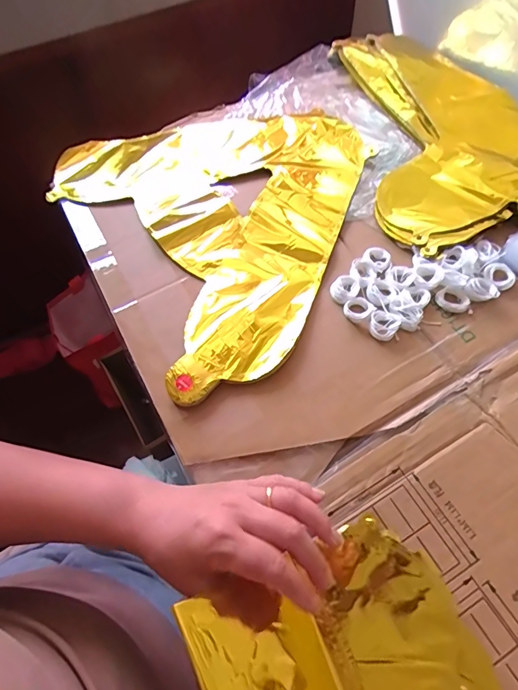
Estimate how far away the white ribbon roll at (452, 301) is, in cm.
40.4
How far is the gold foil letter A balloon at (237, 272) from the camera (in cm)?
48.2
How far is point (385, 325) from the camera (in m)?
0.389
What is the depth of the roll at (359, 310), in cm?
40.2
